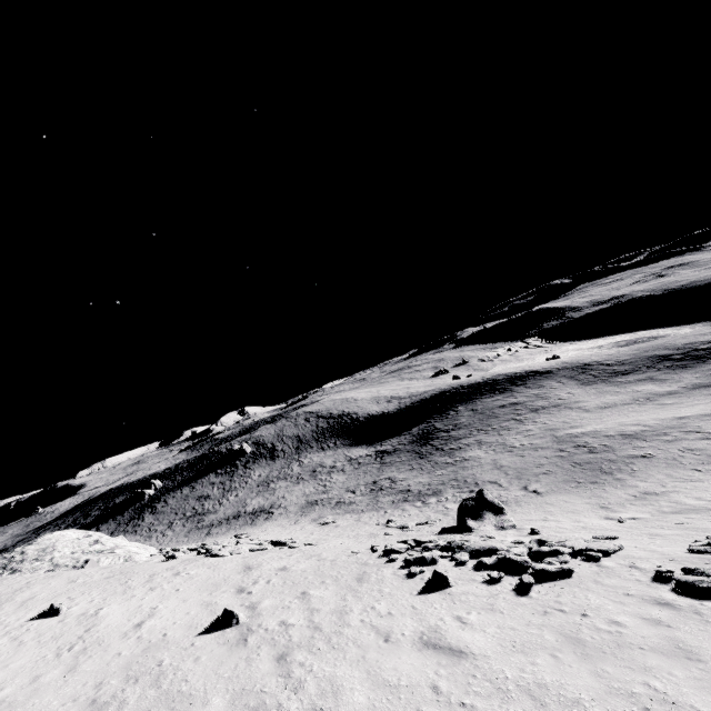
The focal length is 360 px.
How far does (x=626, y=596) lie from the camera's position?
9.43 m

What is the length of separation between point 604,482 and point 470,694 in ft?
76.8

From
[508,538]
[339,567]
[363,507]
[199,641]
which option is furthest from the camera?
[363,507]

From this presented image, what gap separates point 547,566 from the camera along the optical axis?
11.5m

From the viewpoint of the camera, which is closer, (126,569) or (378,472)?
(126,569)

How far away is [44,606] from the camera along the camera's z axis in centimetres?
1431

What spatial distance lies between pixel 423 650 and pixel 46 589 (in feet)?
59.8

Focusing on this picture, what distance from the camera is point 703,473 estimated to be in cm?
2144

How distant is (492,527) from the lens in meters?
21.2

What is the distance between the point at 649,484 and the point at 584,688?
21335 mm

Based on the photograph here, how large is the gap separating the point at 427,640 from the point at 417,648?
401 millimetres

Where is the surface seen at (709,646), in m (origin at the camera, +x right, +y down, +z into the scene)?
(7.02, 5.76, 7.05)

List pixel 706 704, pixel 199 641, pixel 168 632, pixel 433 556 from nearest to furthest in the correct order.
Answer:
1. pixel 706 704
2. pixel 199 641
3. pixel 168 632
4. pixel 433 556

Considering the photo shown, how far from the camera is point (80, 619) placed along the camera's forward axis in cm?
1267

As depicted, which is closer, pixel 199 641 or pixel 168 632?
pixel 199 641

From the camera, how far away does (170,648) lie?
32.3ft

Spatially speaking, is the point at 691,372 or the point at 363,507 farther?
the point at 691,372

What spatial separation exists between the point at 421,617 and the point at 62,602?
44.8ft

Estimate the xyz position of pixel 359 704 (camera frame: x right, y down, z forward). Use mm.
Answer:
(75, 6765, 6883)

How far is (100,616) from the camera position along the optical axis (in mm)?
12781

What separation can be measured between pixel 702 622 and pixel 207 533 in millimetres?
58873

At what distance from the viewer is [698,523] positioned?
52.4 feet

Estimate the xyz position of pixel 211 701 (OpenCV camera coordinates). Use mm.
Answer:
(-3041, 7316, 7516)
